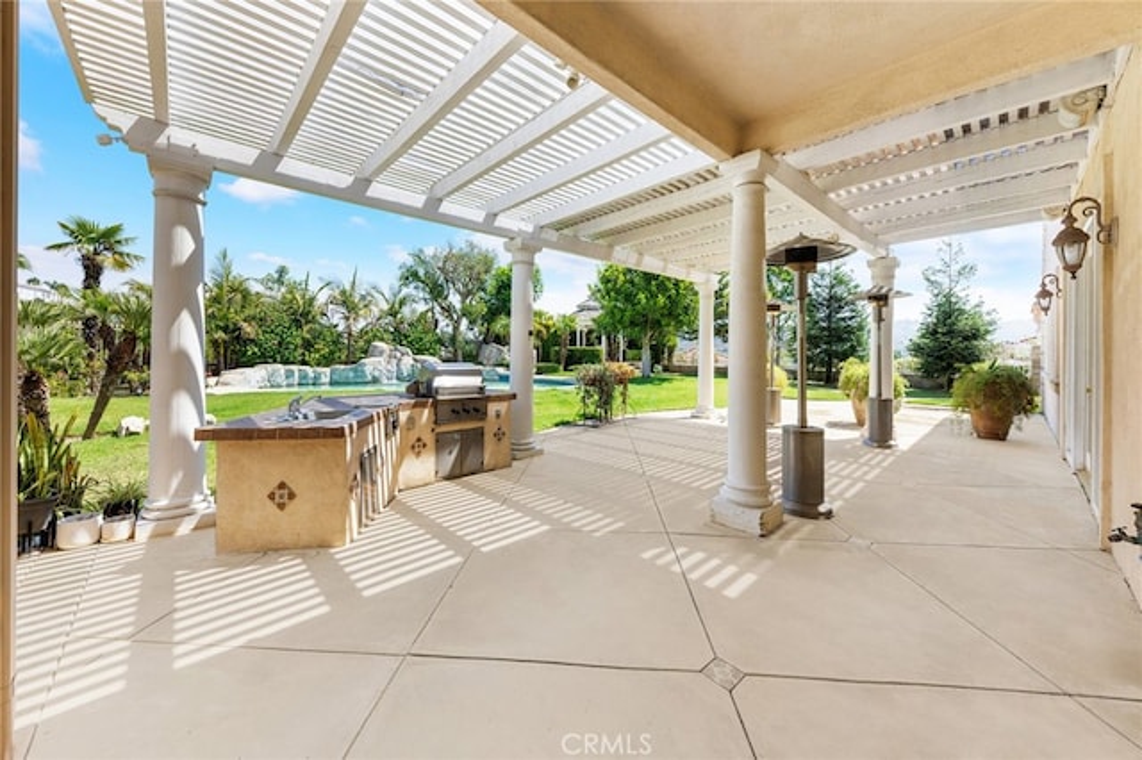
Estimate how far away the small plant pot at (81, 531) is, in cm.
290.8
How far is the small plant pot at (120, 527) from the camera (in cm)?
300.8
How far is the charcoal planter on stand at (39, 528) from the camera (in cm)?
274.8
